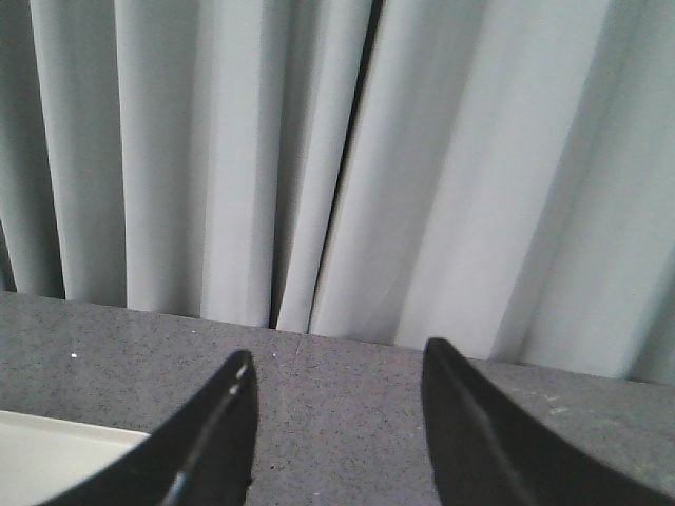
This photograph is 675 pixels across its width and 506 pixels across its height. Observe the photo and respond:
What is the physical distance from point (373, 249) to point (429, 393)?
528mm

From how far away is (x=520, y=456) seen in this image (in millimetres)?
69

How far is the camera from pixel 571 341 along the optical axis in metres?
0.69

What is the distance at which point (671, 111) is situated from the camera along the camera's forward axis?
21.85 inches

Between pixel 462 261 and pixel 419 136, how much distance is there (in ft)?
0.55

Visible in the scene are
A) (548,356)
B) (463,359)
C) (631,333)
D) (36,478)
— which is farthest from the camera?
(548,356)

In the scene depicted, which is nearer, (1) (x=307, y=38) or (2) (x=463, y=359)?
(2) (x=463, y=359)

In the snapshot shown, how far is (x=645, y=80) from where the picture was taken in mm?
555

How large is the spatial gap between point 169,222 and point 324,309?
221 millimetres

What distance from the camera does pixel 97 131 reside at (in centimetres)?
61.3

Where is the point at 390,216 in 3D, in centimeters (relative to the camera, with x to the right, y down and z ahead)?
(6.7, -2.9, 61.8)

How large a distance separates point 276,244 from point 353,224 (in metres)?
0.11

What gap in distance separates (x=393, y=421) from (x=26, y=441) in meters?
0.35

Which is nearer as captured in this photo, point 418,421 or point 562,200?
point 418,421

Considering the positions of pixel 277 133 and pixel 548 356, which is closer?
pixel 277 133

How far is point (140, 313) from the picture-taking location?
2.194ft

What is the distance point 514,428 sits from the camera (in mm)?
77

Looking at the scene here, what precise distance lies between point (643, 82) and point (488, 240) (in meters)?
0.23

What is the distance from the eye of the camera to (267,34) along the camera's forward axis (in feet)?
1.70

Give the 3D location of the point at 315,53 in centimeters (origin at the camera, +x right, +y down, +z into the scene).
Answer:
(-1.9, -19.8, 54.9)

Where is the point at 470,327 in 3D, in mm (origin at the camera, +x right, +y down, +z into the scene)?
(175, 111, 667)

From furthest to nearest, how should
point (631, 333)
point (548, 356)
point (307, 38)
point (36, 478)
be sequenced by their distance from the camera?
point (548, 356) → point (631, 333) → point (307, 38) → point (36, 478)

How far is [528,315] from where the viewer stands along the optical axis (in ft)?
2.21
